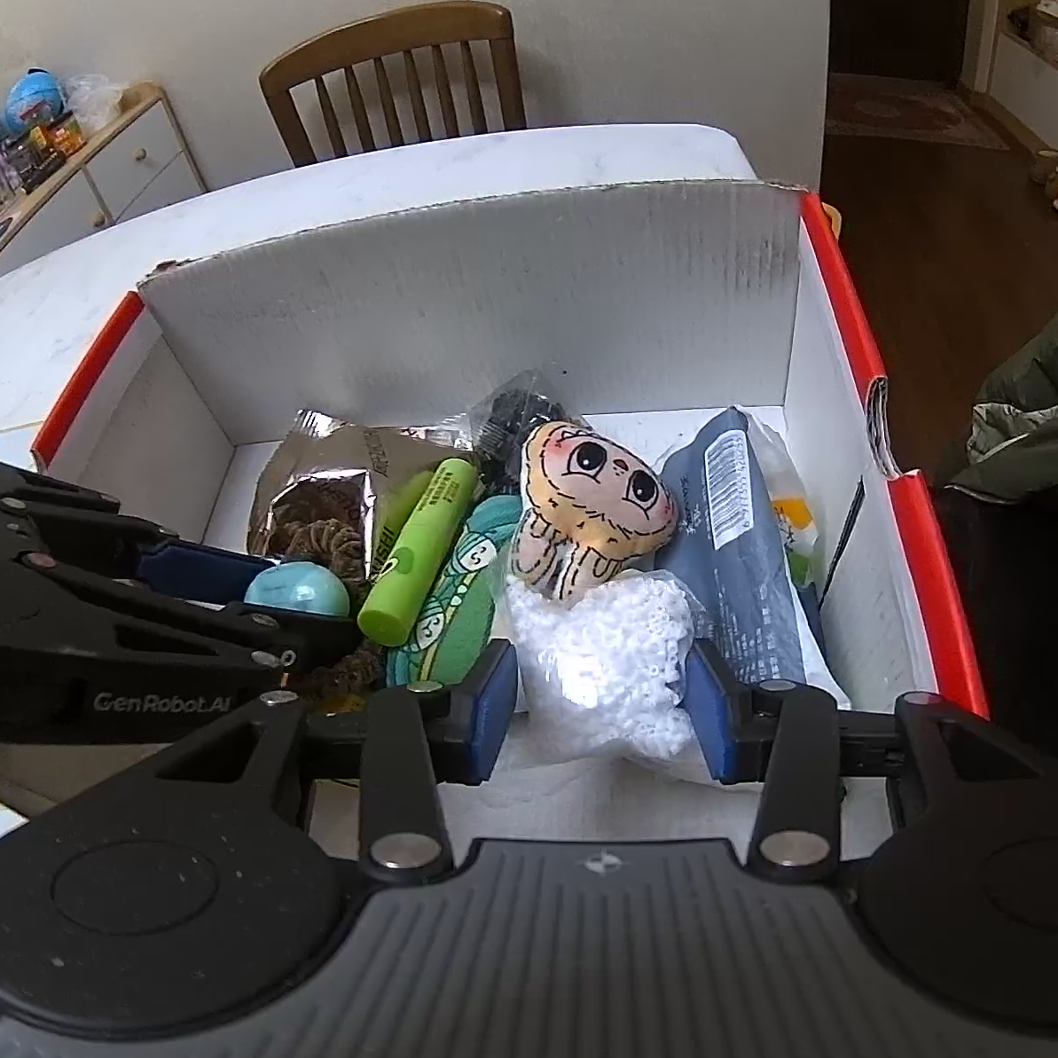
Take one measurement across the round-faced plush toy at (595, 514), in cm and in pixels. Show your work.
Physical span ≈ 4.5 cm
Edges: (524, 506), (675, 524)
Span in pixels = √((675 − 524)² + (524 − 506)²) = 152 px
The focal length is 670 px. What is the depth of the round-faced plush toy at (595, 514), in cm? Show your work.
Distance from the camera = focal length × physical span ÷ span in pixels = 670 × 4.5 ÷ 152 = 19.8 cm
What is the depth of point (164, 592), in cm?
17.8
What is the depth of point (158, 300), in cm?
23.2
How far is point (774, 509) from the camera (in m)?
0.181
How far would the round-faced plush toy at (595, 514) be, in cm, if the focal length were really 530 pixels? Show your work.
Distance from the camera = focal length × physical span ÷ span in pixels = 530 × 4.5 ÷ 152 = 15.7 cm
